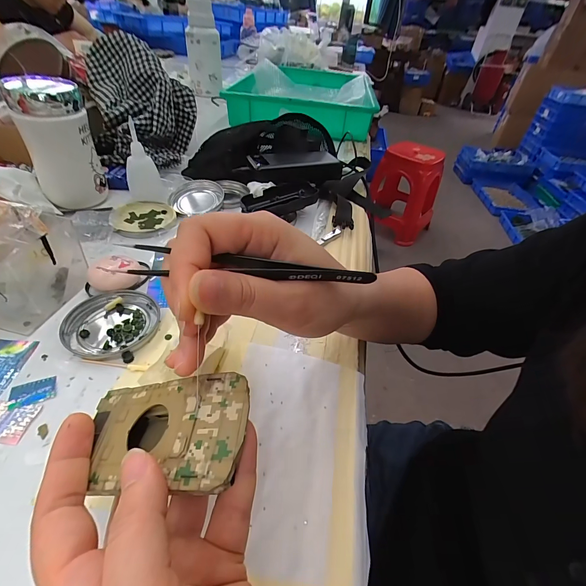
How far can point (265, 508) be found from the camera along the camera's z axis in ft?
0.65

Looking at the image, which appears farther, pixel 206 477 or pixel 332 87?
pixel 332 87

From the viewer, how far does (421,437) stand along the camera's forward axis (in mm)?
392

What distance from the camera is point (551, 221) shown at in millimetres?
2087

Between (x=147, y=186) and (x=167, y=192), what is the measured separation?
0.102ft

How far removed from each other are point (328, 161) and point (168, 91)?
0.29 meters

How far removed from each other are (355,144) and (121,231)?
1.878 feet

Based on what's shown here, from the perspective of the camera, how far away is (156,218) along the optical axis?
1.409ft

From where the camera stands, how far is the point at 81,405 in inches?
9.30

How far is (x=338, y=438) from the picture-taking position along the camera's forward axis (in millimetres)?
234

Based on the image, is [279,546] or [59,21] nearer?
[279,546]

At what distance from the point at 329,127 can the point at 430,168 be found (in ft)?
4.01

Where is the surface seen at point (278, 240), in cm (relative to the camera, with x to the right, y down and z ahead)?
(-0.7, -2.7, 16.3)

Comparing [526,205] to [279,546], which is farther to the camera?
[526,205]

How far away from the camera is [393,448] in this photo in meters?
0.38

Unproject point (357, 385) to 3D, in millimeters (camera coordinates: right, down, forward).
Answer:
(56, 80, 274)

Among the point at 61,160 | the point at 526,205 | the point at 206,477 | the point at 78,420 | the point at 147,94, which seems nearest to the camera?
the point at 206,477

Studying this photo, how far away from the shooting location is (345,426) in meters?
0.24

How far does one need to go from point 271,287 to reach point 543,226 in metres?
2.55

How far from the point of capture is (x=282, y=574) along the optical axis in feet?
0.58

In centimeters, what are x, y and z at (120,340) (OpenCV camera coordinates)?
(-15.4, 4.2, 28.1)

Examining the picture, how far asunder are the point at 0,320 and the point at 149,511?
0.906 feet

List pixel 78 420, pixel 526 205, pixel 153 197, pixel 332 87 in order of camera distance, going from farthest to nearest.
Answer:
pixel 526 205 → pixel 332 87 → pixel 153 197 → pixel 78 420
